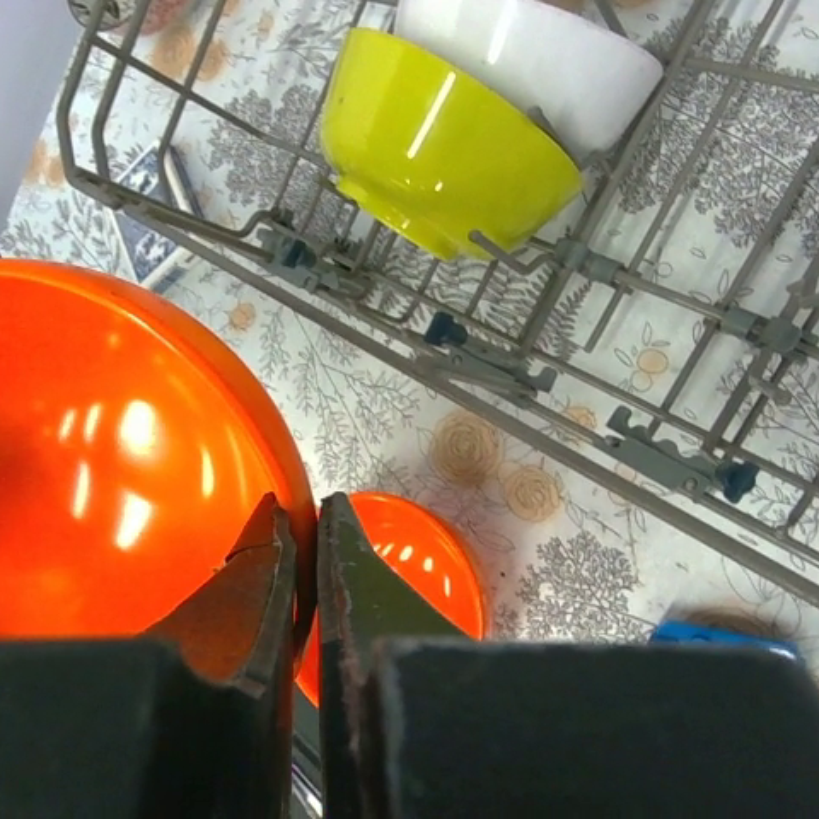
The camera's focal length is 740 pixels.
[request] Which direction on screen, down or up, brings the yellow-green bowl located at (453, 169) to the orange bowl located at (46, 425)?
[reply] Down.
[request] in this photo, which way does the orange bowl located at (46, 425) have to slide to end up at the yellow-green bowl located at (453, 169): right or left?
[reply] Right.
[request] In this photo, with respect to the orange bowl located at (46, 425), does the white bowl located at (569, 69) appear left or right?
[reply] Right.
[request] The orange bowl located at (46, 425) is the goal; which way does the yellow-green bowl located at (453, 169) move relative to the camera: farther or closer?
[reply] Closer.
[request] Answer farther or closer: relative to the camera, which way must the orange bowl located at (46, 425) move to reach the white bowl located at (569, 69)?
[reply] Farther.
